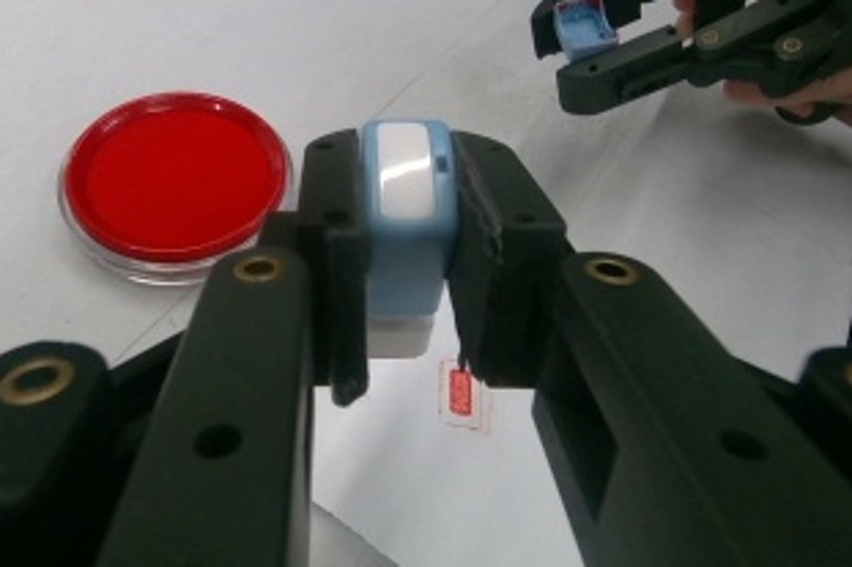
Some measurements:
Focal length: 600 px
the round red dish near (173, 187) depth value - 20.4 centimetres
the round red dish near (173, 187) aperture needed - 7.5 centimetres
